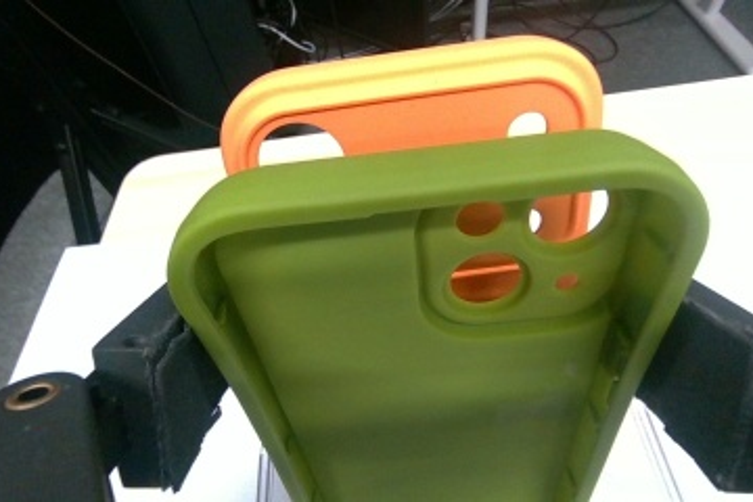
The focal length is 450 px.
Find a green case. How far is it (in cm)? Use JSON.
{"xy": [429, 392], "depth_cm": 8.5}
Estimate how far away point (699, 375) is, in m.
0.068
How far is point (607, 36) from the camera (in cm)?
153.2
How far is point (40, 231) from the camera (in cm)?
118.9
